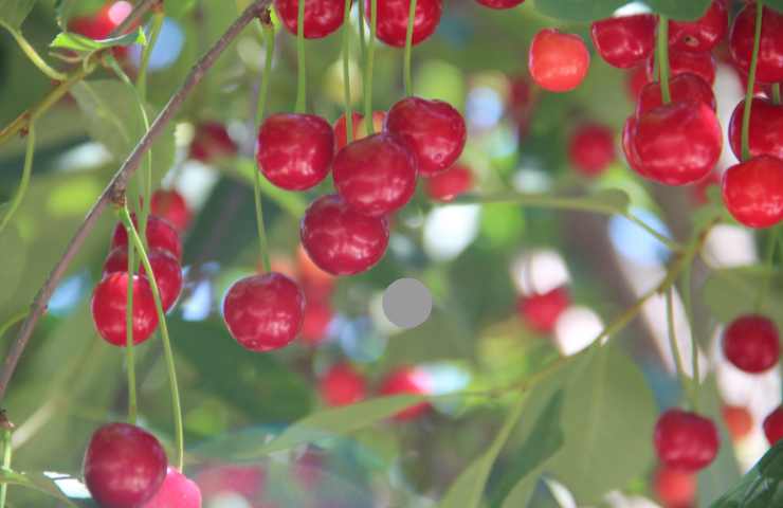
I'm curious how wide the red cherry at (x=677, y=142) is. No need to be exact.
Answer:
19 millimeters
open gripper how much for the ripe cherry at (x=342, y=237)? No need to be exact.
Answer:
20 millimeters
what depth is the cherry stem at (x=163, y=336) at
A. 414 millimeters
B. 829 millimeters
Answer:
A
Work out how far the red cherry at (x=677, y=142) is from the camera's viewpoint.
A. 89 millimeters
B. 193 millimeters
C. 419 millimeters
Answer:
C
